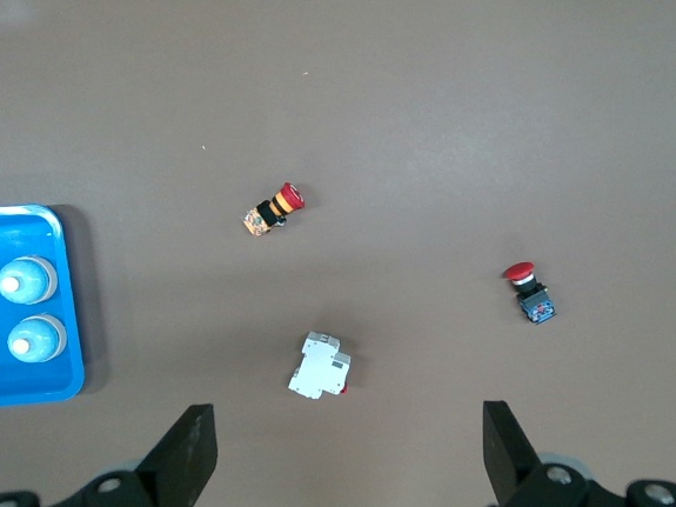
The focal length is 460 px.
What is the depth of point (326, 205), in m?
0.61
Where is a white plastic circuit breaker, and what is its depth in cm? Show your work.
Location: (322, 372)
Edges: (313, 397), (335, 338)
Span in the image = √((335 − 313)² + (397 − 338)²) = 63 px
Actual span ≈ 8.3 cm
Distance from the camera = focal length × actual span / span in the image = 460 × 8.3 / 63 = 60.6 cm
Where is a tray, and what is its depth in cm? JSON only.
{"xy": [29, 226], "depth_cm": 60.9}
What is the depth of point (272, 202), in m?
0.58
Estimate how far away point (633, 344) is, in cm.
63.1
